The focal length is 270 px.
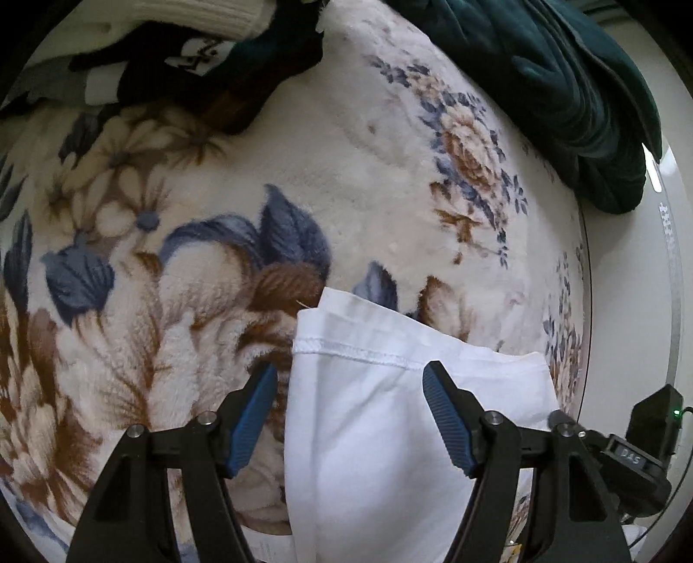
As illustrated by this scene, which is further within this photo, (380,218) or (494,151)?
(494,151)

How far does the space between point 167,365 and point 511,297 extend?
0.987 ft

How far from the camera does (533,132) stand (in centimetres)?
31.1

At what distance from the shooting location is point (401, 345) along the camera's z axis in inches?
6.54

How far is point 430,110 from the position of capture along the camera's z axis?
20.8cm

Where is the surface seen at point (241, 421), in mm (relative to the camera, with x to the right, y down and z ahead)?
(-37, 43, 78)

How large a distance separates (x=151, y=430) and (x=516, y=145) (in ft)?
1.657

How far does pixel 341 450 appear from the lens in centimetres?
13.8

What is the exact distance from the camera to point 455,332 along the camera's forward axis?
202 millimetres

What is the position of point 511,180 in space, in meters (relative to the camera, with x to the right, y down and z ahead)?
(0.206, -0.144, 0.273)

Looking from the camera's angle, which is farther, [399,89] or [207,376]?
[399,89]

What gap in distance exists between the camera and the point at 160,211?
0.345 feet

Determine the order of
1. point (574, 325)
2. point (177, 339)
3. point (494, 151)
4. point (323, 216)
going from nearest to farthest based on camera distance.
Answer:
point (177, 339) → point (323, 216) → point (494, 151) → point (574, 325)

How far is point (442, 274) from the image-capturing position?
7.82 inches

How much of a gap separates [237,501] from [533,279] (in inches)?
14.75

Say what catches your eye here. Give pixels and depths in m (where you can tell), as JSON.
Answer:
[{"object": "limp white cloth", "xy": [390, 433], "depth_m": 0.153}, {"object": "teal bedding", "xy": [563, 87]}, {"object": "floral blanket", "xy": [347, 173], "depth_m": 0.163}]

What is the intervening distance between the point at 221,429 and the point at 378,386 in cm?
10.4

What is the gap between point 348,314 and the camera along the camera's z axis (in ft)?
0.498
